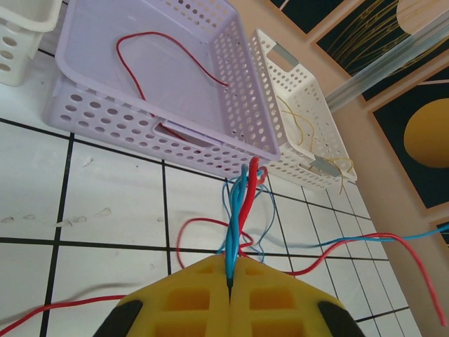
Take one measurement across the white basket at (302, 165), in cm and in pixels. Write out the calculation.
Actual span ≈ 32.3 cm
Edge pixels: (254, 34), (320, 189)
Span in pixels = √((320 - 254)² + (189 - 34)²) = 168 px
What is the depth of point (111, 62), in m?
0.340
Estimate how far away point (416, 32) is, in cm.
73.3
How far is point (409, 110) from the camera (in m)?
0.742
